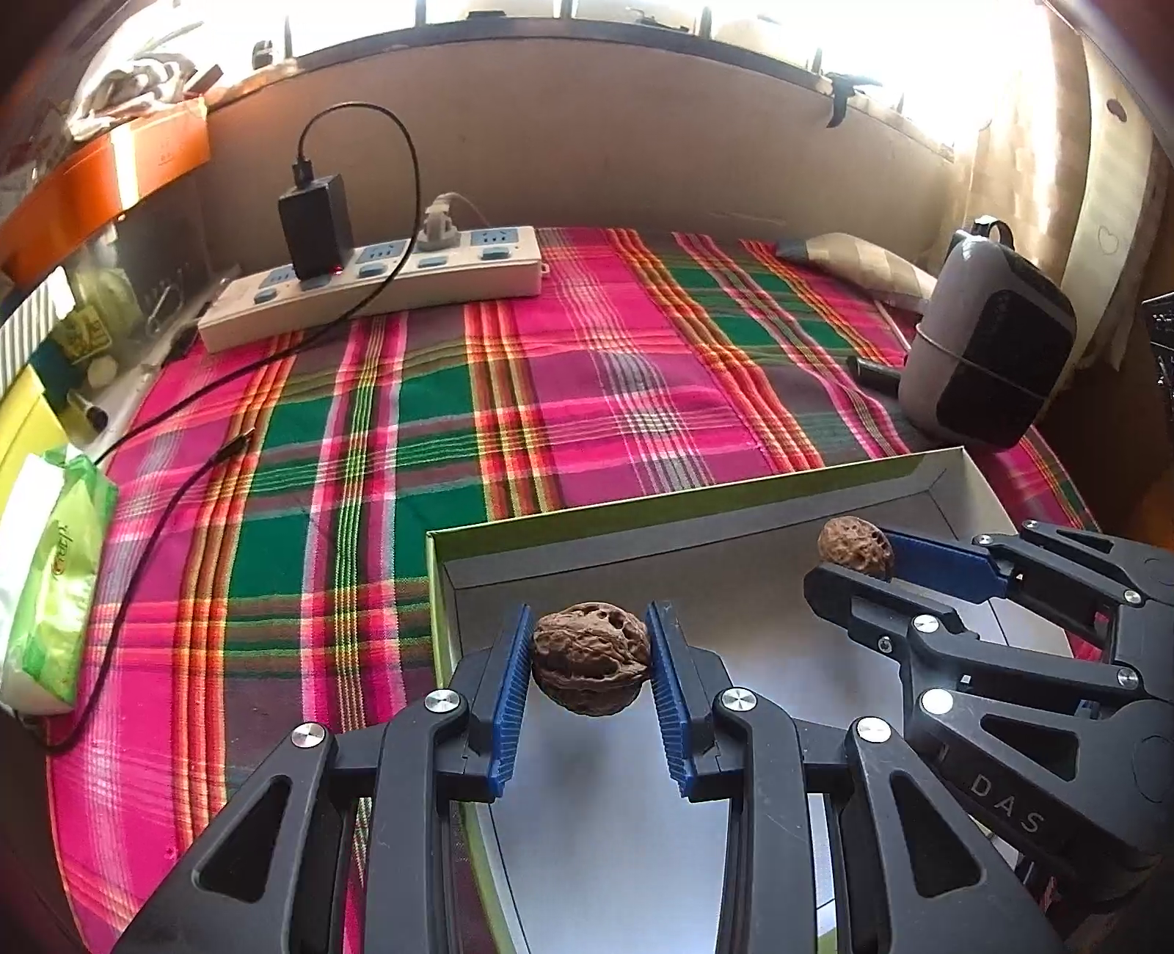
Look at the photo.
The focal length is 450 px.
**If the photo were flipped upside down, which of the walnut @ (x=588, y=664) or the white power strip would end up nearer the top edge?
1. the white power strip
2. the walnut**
2

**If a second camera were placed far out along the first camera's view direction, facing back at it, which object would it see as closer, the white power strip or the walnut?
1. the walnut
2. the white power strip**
2

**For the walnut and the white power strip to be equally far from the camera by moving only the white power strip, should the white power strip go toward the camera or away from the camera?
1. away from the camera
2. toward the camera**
2

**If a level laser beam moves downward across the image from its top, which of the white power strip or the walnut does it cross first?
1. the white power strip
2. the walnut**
1

